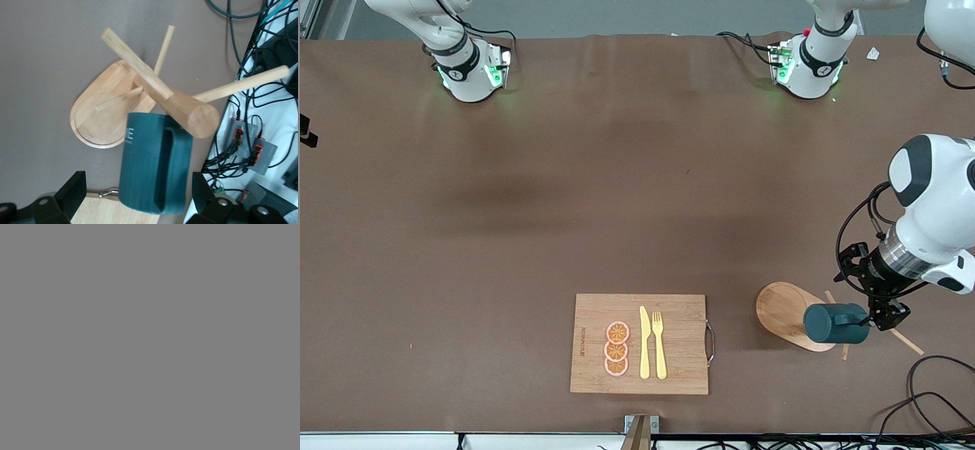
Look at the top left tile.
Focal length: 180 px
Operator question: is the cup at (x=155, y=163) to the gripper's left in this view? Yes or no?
no
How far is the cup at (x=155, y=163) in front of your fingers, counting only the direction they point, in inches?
0.3 in
